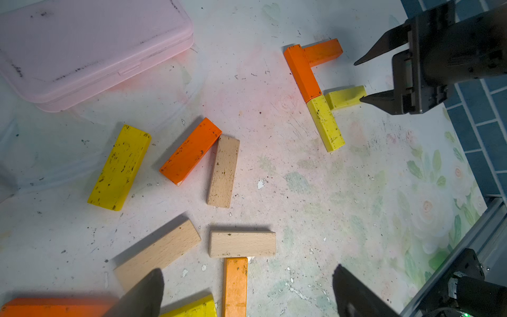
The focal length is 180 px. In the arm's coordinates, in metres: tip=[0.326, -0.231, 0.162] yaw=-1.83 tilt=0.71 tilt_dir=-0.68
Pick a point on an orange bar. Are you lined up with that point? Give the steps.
Orange bar: at (323, 52)
Where the gripper would land, going straight down: (212, 231)
Offset right in the image ≈ 0.184 m
Offset up in the image ≈ 0.277 m
Image right, in the arm's axes = (cos(yaw), sin(yaw)) = (cos(-1.83), sin(-1.83)) = (-0.256, -0.967)
Image up, in the arm's axes = (-sin(yaw), cos(yaw)) = (0.967, -0.256)
Move = offset right · image right + offset up · image up = 0.184 · (-0.256, -0.967) + 0.277 · (0.967, -0.256) = (0.221, -0.249) m
New position = tip + move = (0.326, -0.231) + (0.221, -0.249) = (0.547, -0.480) m
Length of the move = √(0.221² + (-0.249)²) = 0.333 m
Lined up (within 0.02 m)? 0.333 ≥ 0.02, so no
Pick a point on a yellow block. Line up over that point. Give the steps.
Yellow block: at (108, 196)
Where the gripper would land, going straight down: (212, 231)
Offset right in the image ≈ -0.112 m
Offset up in the image ≈ 0.041 m
Image right, in the arm's axes = (cos(yaw), sin(yaw)) = (cos(-1.83), sin(-1.83)) = (-0.256, -0.967)
Image up, in the arm's axes = (-sin(yaw), cos(yaw)) = (0.967, -0.256)
Move = offset right · image right + offset up · image up = -0.112 · (-0.256, -0.967) + 0.041 · (0.967, -0.256) = (0.068, 0.098) m
New position = tip + move = (0.326, -0.231) + (0.068, 0.098) = (0.394, -0.133) m
Length of the move = √(0.068² + 0.098²) = 0.119 m
Already lined up (within 0.02 m)? 0.119 ≥ 0.02, so no
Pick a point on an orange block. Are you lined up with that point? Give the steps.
Orange block: at (177, 168)
Where the gripper would land, going straight down: (212, 231)
Offset right in the image ≈ -0.045 m
Offset up in the image ≈ 0.071 m
Image right, in the arm's axes = (cos(yaw), sin(yaw)) = (cos(-1.83), sin(-1.83)) = (-0.256, -0.967)
Image up, in the arm's axes = (-sin(yaw), cos(yaw)) = (0.967, -0.256)
Move = offset right · image right + offset up · image up = -0.045 · (-0.256, -0.967) + 0.071 · (0.967, -0.256) = (0.080, 0.025) m
New position = tip + move = (0.326, -0.231) + (0.080, 0.025) = (0.406, -0.206) m
Length of the move = √(0.080² + 0.025²) = 0.084 m
Lined up (within 0.02 m)? 0.084 ≥ 0.02, so no
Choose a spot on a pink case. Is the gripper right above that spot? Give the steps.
Pink case: at (74, 46)
Where the gripper would land, going straight down: (212, 231)
Offset right in the image ≈ -0.149 m
Offset up in the image ≈ 0.184 m
Image right, in the arm's axes = (cos(yaw), sin(yaw)) = (cos(-1.83), sin(-1.83)) = (-0.256, -0.967)
Image up, in the arm's axes = (-sin(yaw), cos(yaw)) = (0.967, -0.256)
Move = offset right · image right + offset up · image up = -0.149 · (-0.256, -0.967) + 0.184 · (0.967, -0.256) = (0.216, 0.097) m
New position = tip + move = (0.326, -0.231) + (0.216, 0.097) = (0.542, -0.134) m
Length of the move = √(0.216² + 0.097²) = 0.237 m
Lined up (within 0.02 m)? 0.237 ≥ 0.02, so no
